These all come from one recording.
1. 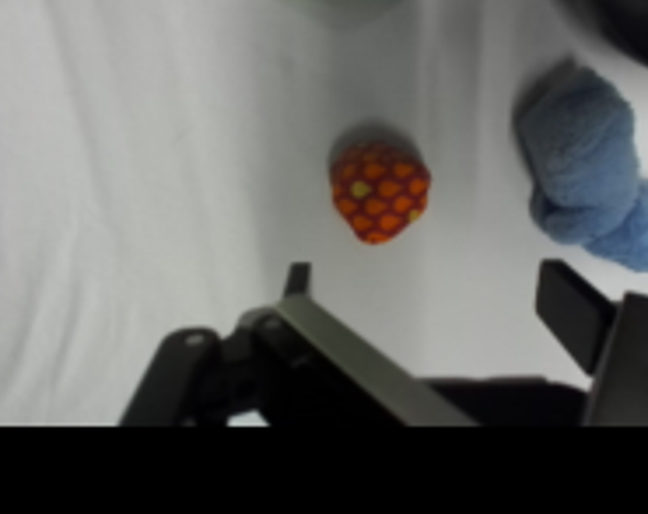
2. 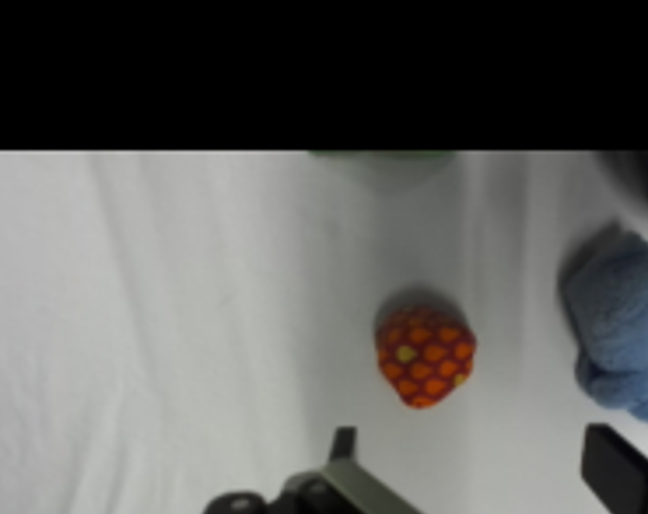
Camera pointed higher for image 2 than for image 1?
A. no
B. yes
B.
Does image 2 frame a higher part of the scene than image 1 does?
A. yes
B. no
A.
